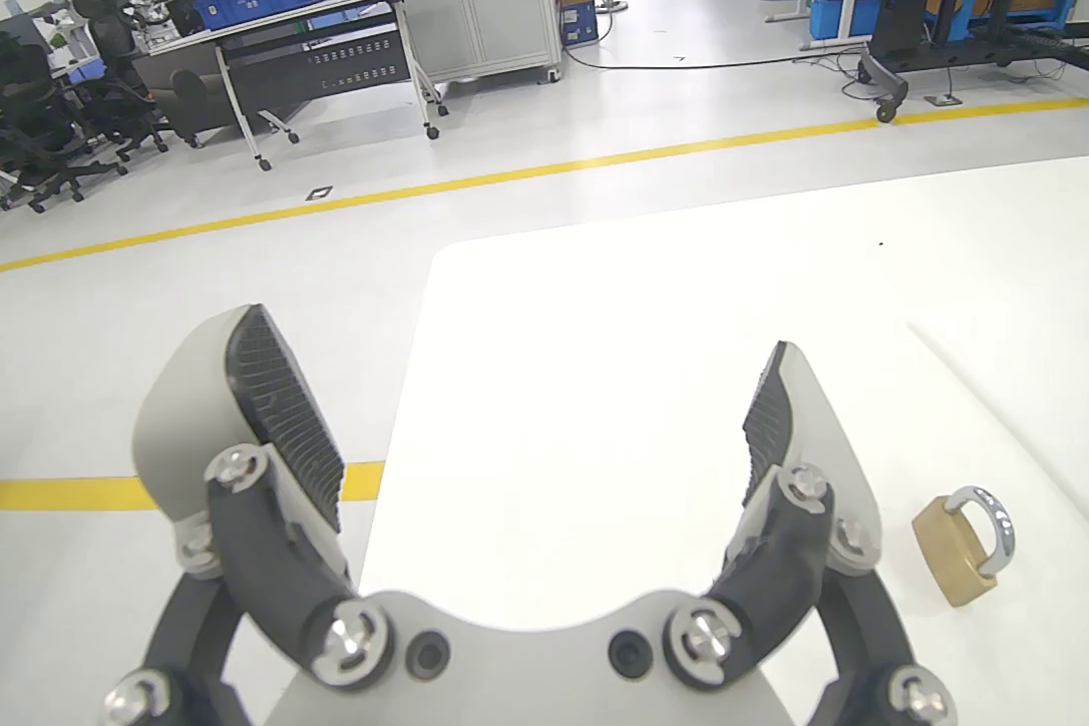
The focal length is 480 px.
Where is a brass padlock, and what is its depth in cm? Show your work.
Location: (959, 565)
Edges: (944, 497), (993, 586)
Size in the image = √((993 − 944)² + (586 − 497)²) = 102 px
Actual size ≈ 4.4 cm
Distance = focal length × actual size ÷ size in the image = 480 × 4.4 ÷ 102 = 20.7 cm
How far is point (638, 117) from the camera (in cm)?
243.3
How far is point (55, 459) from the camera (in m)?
1.43
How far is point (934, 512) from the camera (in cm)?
23.5
